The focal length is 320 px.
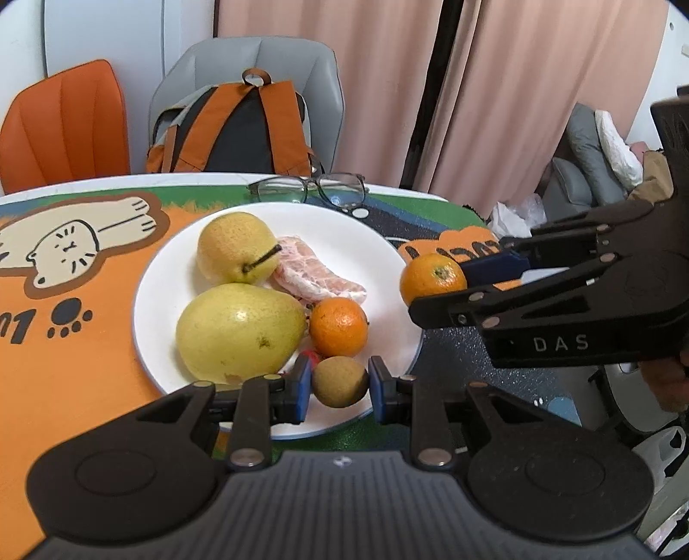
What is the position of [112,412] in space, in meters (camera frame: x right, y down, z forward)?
(-0.160, 0.087, 0.169)

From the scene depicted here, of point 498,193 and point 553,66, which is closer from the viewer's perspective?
point 553,66

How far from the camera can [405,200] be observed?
0.395 metres

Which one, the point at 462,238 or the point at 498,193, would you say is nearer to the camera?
the point at 462,238

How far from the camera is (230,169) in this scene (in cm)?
54.5

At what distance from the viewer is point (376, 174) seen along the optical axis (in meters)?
1.545

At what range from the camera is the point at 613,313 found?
7.0cm

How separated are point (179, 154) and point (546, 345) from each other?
2.136 feet

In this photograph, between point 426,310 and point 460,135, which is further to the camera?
point 460,135

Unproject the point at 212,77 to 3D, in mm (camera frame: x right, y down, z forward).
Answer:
(-303, -495, 596)

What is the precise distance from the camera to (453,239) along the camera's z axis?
1.156 ft

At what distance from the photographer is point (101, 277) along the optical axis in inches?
9.60

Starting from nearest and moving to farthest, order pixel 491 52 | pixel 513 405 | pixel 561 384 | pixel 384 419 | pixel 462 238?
pixel 513 405 → pixel 384 419 → pixel 561 384 → pixel 462 238 → pixel 491 52

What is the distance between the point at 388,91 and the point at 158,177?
1.203 meters

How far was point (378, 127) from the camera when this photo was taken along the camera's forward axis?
1.351 meters

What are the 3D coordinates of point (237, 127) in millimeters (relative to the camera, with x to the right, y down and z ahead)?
(-204, -313, 550)

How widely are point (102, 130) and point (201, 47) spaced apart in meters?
0.386

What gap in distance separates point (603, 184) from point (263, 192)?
5.973ft

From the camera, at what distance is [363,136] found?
4.496ft

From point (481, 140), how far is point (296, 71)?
3.806 ft

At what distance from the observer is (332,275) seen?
0.258 m

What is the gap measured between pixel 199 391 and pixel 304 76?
0.710 metres

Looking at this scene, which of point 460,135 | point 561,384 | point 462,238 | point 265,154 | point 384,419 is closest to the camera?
point 384,419
